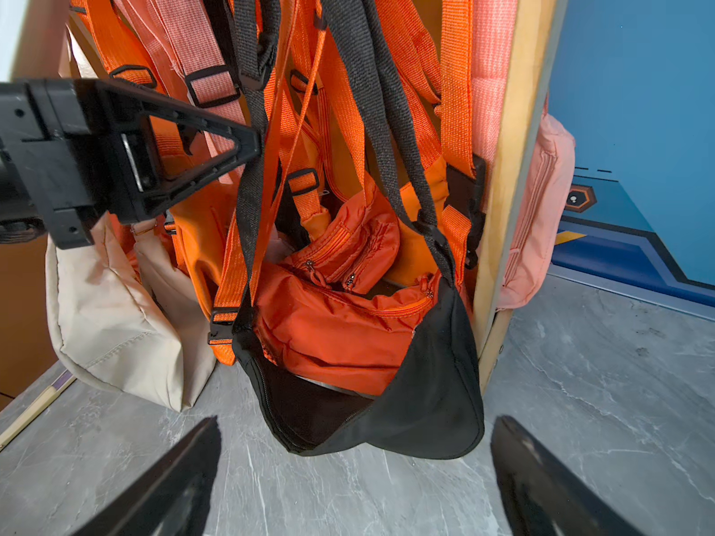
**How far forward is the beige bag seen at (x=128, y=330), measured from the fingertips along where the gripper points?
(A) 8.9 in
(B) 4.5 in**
A

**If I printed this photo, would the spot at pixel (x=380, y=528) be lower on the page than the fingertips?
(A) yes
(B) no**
A

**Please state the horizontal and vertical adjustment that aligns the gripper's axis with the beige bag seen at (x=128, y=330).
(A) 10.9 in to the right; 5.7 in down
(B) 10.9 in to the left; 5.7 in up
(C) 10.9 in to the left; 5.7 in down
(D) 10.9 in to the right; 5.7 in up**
C

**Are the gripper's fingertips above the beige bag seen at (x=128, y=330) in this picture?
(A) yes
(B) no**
B

